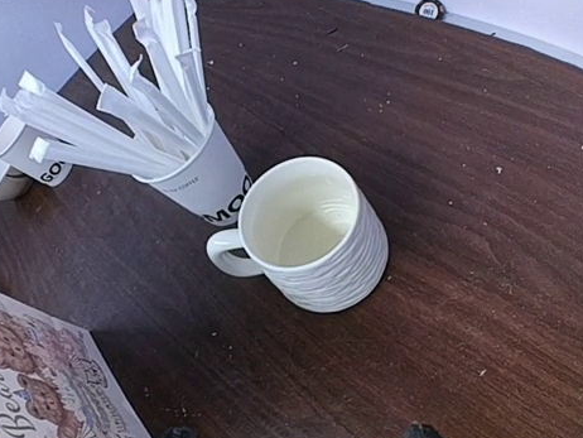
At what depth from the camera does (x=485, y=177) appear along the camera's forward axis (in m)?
0.34

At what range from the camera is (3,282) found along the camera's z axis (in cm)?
53.6

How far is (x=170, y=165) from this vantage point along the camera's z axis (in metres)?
0.33

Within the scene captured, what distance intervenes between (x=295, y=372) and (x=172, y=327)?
0.443 feet

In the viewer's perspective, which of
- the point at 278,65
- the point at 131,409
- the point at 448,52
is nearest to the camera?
the point at 131,409

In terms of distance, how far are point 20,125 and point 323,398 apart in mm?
544

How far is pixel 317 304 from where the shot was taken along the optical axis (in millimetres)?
326

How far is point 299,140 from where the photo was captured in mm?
439

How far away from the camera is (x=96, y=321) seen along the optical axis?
0.43m

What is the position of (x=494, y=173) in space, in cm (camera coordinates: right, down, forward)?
(17.6, -4.0, 34.3)

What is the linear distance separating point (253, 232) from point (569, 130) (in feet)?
0.98

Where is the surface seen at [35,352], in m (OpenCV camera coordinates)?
(-0.214, 0.112, 0.303)

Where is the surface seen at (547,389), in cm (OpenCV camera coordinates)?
(18.3, 12.1, 25.2)

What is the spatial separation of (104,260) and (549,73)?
0.53 meters

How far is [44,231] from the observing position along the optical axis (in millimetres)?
543

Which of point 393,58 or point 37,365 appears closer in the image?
point 37,365

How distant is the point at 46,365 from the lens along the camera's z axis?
0.30m

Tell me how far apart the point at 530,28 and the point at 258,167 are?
35.2 centimetres

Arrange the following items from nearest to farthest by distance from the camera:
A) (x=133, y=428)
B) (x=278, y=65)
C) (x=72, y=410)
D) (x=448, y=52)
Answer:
(x=72, y=410) < (x=133, y=428) < (x=448, y=52) < (x=278, y=65)

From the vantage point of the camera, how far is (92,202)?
527mm

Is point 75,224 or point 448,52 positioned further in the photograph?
point 75,224

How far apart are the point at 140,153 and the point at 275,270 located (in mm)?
144

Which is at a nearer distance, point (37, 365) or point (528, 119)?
point (37, 365)
